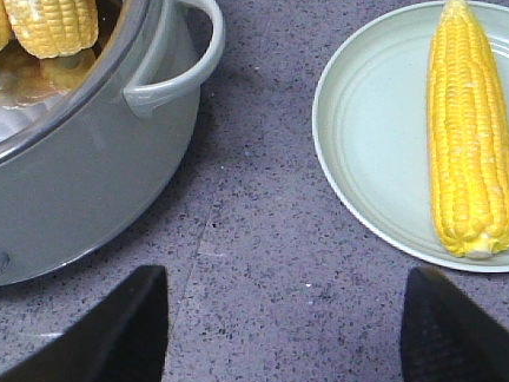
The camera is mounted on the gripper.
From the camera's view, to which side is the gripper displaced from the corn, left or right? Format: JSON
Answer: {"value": "left"}
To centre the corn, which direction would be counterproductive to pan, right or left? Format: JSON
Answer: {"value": "left"}
